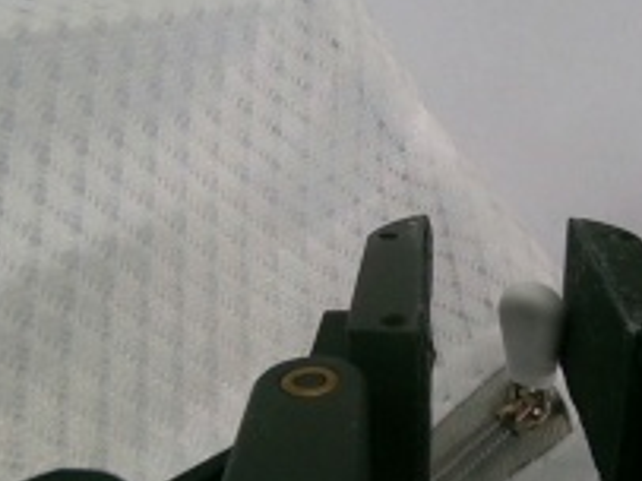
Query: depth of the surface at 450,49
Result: 19.1 centimetres
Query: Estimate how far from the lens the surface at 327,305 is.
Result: 14.7 centimetres
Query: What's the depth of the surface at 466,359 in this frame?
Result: 15.3 centimetres
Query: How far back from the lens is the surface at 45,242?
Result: 13.2 centimetres
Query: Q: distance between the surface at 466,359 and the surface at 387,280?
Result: 7.0 centimetres
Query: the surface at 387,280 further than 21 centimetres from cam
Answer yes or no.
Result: no
